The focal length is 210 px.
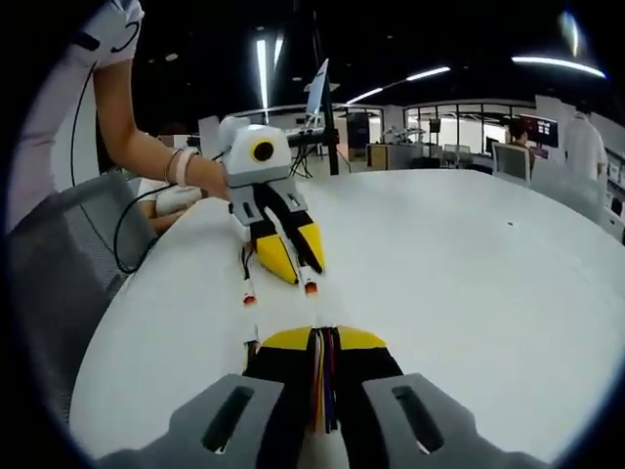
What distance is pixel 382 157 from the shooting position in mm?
4701

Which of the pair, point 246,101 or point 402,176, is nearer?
point 402,176

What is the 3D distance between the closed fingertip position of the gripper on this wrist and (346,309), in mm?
19

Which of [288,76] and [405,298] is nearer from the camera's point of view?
[405,298]

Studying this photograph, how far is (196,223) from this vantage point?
0.358m

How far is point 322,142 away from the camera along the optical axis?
2.088 ft

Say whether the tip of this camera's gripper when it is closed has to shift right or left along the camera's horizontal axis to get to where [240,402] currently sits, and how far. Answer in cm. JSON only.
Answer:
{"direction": "left", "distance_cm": 3.6}

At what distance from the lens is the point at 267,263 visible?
180 millimetres

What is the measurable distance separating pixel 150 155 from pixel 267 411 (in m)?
0.361

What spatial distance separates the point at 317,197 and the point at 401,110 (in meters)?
6.815

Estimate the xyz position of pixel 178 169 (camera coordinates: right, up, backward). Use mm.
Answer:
(-196, 97, -229)

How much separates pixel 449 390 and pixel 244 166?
0.250 m

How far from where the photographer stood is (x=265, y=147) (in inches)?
7.60

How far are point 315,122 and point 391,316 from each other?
577 millimetres

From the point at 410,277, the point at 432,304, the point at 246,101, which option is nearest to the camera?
the point at 432,304

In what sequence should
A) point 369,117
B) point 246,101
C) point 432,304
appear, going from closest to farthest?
point 432,304 → point 246,101 → point 369,117

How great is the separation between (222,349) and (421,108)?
715.2 cm

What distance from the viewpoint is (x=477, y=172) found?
28.12 inches

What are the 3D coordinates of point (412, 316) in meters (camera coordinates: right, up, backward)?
(0.067, -0.055, -0.129)

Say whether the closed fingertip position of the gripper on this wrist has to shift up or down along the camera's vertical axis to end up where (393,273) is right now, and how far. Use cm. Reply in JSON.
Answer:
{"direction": "up", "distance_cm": 2.4}

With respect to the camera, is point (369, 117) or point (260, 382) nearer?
point (260, 382)

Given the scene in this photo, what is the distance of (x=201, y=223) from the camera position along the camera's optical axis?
0.355 metres

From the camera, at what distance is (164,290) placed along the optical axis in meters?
0.173

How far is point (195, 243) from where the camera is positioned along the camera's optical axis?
0.896 feet

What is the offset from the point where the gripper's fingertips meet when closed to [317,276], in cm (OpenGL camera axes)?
(-1.2, 2.2, -5.5)

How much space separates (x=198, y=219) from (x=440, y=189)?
559 mm

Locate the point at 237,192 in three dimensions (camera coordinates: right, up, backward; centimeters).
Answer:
(-8.8, 5.0, -21.0)
